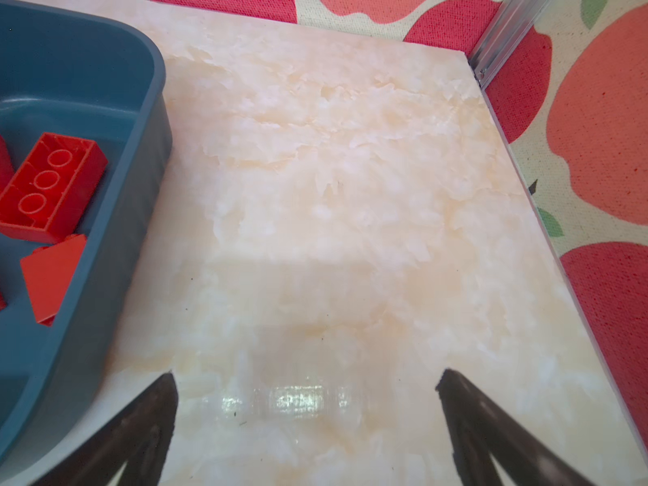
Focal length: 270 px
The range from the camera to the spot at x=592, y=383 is twenty-one centimetres.
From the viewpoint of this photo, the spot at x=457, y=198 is twenty-five centimetres away.
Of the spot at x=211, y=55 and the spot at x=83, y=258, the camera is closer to the spot at x=83, y=258.
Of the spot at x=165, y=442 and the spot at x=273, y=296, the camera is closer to the spot at x=165, y=442.
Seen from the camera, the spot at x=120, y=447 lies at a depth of seven centimetres.
